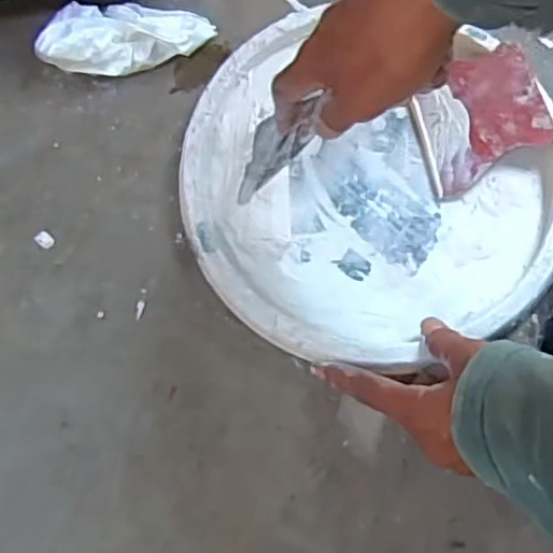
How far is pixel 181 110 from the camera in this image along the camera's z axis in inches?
22.67

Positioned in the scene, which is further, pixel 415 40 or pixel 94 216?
pixel 94 216

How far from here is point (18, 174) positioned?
56.5cm

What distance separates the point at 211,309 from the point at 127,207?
103 millimetres

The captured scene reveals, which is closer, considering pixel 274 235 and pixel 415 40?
pixel 415 40

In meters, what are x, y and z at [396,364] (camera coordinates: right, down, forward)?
(0.083, 0.059, 0.502)

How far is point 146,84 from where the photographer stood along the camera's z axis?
58.2 centimetres

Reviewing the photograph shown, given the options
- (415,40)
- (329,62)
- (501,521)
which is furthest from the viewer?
(501,521)

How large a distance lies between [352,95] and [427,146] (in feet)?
0.63

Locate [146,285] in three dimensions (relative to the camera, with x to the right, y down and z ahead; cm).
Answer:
(-9.5, 0.5, 54.2)

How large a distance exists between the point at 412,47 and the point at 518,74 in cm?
25.4

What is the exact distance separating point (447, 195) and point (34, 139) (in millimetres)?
328

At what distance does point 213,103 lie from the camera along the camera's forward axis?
1.823 ft

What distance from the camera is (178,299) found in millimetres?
540

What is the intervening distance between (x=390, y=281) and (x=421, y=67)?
0.727 feet

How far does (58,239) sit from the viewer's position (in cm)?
55.1

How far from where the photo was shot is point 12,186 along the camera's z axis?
22.16 inches

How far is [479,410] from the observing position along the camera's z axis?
0.42m

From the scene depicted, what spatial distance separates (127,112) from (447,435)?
347 millimetres

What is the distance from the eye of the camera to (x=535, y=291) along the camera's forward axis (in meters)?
0.51

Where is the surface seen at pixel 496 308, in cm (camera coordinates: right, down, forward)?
(15.7, 2.2, 50.8)

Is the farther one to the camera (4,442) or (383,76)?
(4,442)

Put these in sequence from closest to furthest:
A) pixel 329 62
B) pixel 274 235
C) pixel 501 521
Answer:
pixel 329 62, pixel 501 521, pixel 274 235
